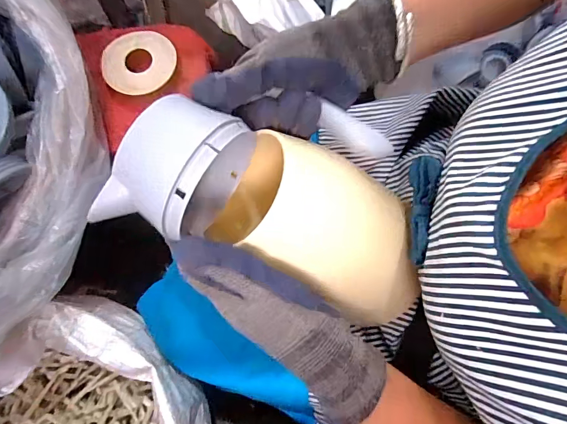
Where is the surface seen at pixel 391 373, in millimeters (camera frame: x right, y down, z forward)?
(79, 118, 276)

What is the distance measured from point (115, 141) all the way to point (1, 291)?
0.26 m

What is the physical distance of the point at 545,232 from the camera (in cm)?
20.7

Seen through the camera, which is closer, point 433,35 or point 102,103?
point 433,35

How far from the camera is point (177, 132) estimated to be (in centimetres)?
24.3

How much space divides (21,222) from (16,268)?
0.230ft

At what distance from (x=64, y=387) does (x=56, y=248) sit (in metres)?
0.24

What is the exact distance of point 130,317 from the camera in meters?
0.48

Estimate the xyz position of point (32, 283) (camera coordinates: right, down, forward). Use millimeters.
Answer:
(-241, 69, 363)

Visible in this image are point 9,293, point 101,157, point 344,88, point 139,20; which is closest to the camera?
point 344,88

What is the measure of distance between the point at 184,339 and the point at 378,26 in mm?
326

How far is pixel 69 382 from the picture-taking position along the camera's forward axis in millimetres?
510

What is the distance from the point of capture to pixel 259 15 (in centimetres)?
55.6

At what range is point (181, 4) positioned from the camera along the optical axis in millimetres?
999

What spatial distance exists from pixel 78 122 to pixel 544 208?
44.1 centimetres

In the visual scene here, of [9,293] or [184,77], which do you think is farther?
[184,77]

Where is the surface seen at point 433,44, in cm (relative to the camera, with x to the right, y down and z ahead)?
(12.1, -13.5, 30.4)

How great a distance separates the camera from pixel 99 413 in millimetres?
495

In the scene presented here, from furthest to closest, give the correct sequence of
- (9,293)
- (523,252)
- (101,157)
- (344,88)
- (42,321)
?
(101,157)
(42,321)
(9,293)
(344,88)
(523,252)

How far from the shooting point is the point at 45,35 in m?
0.40

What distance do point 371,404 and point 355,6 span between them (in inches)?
10.77

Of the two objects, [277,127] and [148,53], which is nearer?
[277,127]

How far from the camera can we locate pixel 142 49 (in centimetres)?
51.3
